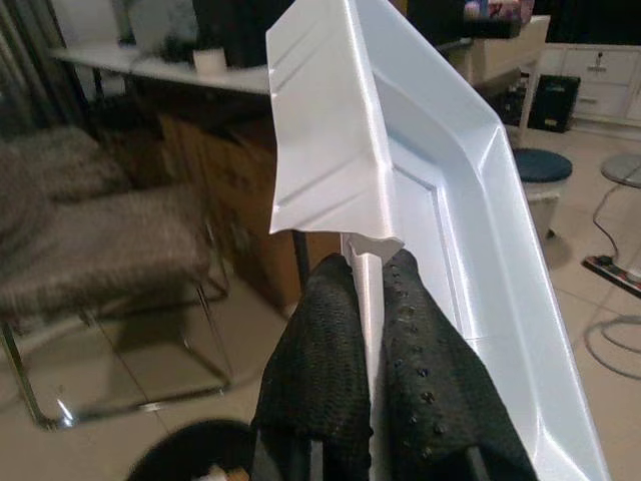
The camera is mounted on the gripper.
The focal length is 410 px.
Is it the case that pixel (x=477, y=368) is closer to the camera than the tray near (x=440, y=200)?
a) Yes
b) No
a

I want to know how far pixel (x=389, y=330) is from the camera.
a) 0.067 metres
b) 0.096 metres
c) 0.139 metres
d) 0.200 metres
a

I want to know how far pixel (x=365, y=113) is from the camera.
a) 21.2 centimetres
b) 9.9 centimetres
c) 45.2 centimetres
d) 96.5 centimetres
b

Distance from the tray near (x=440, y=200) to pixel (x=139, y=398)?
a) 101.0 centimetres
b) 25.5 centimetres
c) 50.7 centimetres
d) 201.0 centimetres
a

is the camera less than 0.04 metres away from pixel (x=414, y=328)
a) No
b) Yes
a

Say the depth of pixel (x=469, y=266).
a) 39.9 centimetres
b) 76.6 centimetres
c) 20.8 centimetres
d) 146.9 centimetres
c

